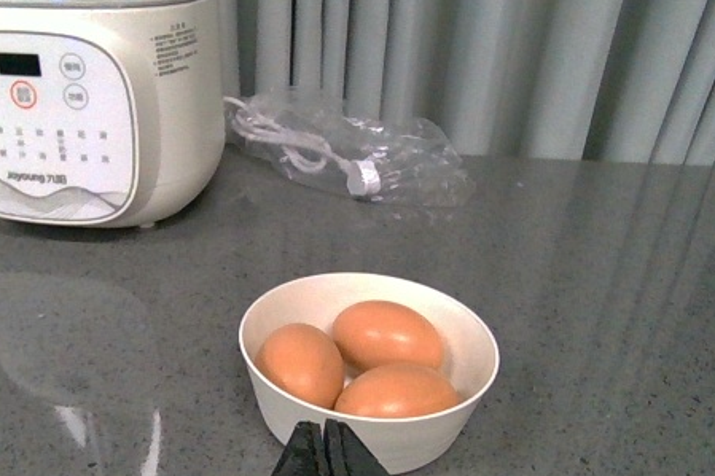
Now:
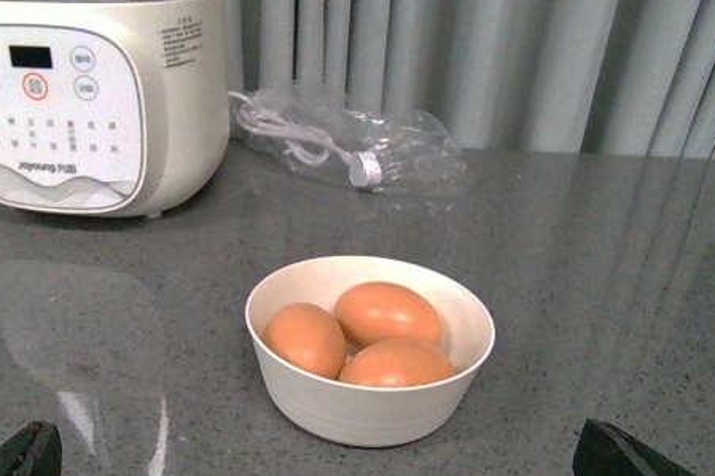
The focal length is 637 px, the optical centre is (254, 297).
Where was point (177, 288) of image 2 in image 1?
[170, 304]
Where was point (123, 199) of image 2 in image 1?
[114, 210]
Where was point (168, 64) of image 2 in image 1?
[160, 72]
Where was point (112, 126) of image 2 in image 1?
[103, 135]
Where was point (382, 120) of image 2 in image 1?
[381, 127]
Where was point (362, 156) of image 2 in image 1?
[360, 165]
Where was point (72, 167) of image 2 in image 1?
[62, 178]
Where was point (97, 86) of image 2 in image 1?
[88, 95]
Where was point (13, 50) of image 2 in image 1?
[0, 57]
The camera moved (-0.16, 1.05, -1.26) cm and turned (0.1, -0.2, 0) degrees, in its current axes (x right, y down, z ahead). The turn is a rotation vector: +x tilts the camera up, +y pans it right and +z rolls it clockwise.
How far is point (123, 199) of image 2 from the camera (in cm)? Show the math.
Match in image 1: (114, 210)
Lens distortion: small
Without the rotation = (114, 210) rotated by (-0.1, 0.2, 0) degrees = (116, 211)
Shift in y = 211 − 199 = 12 px
Pixels from centre = 211 − 297 = -86 px
Depth = (focal length × move down − pixels from centre × move ahead) / shift = (637 × 1.05 − (-86) × (-1.26)) / 12 = (668.85 − 108.36) / 12 = 560.49 / 12 = 46.7 cm
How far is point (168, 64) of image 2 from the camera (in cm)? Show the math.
Match in image 1: (160, 72)
Lens distortion: small
Without the rotation = (160, 72) rotated by (-0.1, 0.2, 0) degrees = (162, 73)
Shift in y = 73 − 64 = 9 px, too small to triangulate
Depth by eye ≈ 43.9 cm
